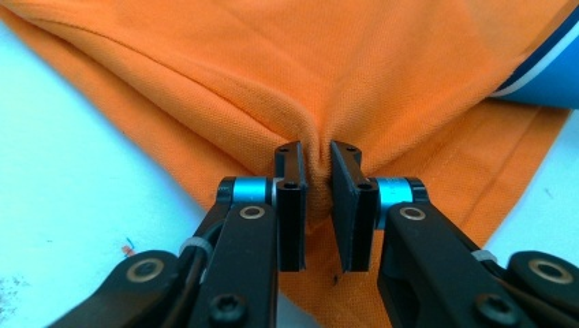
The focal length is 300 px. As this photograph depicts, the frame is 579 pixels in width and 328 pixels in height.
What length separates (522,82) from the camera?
12.9 centimetres

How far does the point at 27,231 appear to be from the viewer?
0.366ft

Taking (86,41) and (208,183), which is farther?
(86,41)

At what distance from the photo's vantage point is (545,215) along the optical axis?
120 mm

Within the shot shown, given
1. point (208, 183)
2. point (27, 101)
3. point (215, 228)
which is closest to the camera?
point (215, 228)

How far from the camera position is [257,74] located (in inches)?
5.55

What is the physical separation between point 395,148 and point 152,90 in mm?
101

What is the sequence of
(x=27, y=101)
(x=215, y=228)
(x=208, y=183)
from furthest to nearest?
(x=27, y=101)
(x=208, y=183)
(x=215, y=228)

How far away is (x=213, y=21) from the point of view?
0.16 metres

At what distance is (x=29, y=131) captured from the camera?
0.434ft

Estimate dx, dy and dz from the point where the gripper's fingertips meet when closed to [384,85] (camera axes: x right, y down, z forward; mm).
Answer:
(31, -40, 15)

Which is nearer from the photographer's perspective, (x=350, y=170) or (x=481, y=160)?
(x=350, y=170)

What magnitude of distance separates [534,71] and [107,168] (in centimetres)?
19.5

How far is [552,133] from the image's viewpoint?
134 millimetres

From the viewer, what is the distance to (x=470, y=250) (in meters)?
0.07

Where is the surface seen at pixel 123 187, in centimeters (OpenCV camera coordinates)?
(-6.7, 1.0, 12.1)

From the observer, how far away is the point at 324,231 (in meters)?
0.10

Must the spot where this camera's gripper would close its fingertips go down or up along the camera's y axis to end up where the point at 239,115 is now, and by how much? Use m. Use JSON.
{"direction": "up", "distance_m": 0.025}

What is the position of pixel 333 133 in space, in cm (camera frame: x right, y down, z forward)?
(1.8, -1.1, 11.4)

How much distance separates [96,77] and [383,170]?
5.38 inches

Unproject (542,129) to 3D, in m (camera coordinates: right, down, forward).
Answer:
(0.116, -0.015, 0.133)

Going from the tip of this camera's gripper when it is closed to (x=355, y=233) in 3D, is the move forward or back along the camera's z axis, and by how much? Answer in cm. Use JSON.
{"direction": "back", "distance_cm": 3.2}

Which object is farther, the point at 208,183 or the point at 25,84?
the point at 25,84

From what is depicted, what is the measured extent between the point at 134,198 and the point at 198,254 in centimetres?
6.9

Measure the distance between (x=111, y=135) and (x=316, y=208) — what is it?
9.9 cm

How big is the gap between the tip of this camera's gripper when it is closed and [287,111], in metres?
0.03

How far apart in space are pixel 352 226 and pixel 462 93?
0.09 meters
